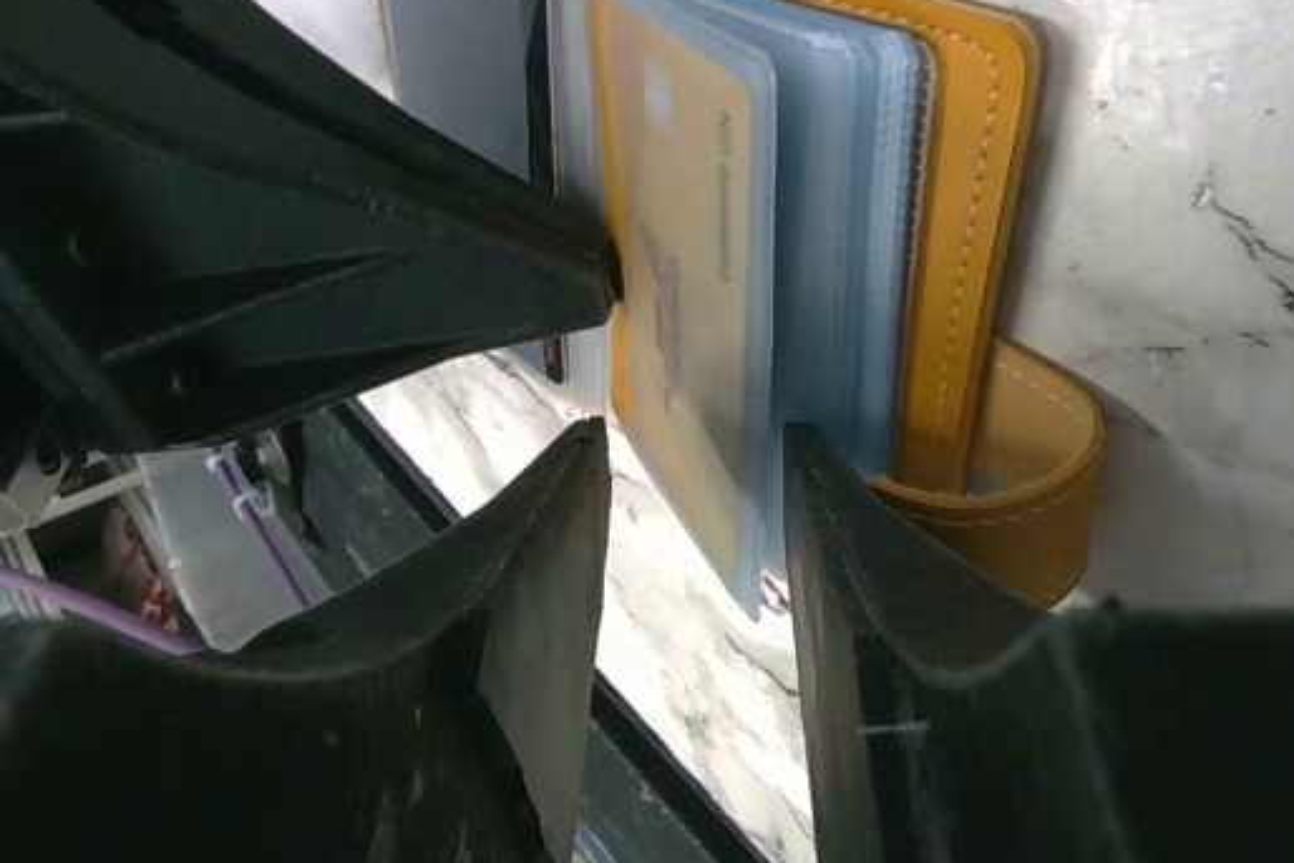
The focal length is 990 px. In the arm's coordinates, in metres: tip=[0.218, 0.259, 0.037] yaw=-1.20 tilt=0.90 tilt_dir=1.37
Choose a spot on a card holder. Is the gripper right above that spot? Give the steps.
Card holder: pixel (995, 431)
Spot straight below the gripper: (724, 428)
Gap right in the picture ≈ 0.038 m
Gap up in the picture ≈ 0.009 m
Picture right, in the arm's axes = (cos(yaw), sin(yaw)) = (cos(-1.20), sin(-1.20)) = (0.362, -0.932)
Picture up, in the arm's axes = (-sin(yaw), cos(yaw)) = (0.932, 0.362)
Move = gap right × picture right + gap up × picture up = 0.038 × (0.362, -0.932) + 0.009 × (0.932, 0.362) = (0.022, -0.032) m
Goal = tip + move = (0.218, 0.259) + (0.022, -0.032) = (0.240, 0.227) m
Distance to move = √(0.022² + (-0.032)²) = 0.039 m
Lined up (within 0.02 m)? 0.039 ≥ 0.02, so no
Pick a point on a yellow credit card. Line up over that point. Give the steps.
Yellow credit card: pixel (688, 104)
Spot straight below the gripper: (724, 428)
Gap right in the picture ≈ -0.007 m
Gap up in the picture ≈ 0.049 m
Picture right, in the arm's axes = (cos(yaw), sin(yaw)) = (cos(-1.20), sin(-1.20)) = (0.362, -0.932)
Picture up, in the arm's axes = (-sin(yaw), cos(yaw)) = (0.932, 0.362)
Move = gap right × picture right + gap up × picture up = -0.007 × (0.362, -0.932) + 0.049 × (0.932, 0.362) = (0.043, 0.024) m
Goal = tip + move = (0.218, 0.259) + (0.043, 0.024) = (0.261, 0.283) m
Distance to move = √(0.043² + 0.024²) = 0.049 m
Lined up to begin with (within 0.02 m)? 0.049 ≥ 0.02, so no
